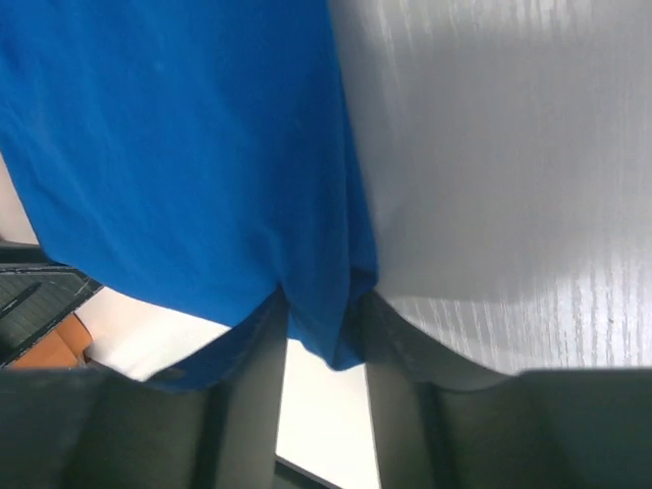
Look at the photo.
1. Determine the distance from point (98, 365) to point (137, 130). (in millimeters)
494
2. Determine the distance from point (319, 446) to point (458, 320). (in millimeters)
169
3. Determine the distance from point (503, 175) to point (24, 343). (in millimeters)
261
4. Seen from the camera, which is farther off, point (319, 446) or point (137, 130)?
point (319, 446)
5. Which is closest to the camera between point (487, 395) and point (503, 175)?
point (487, 395)
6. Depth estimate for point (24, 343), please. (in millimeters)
224
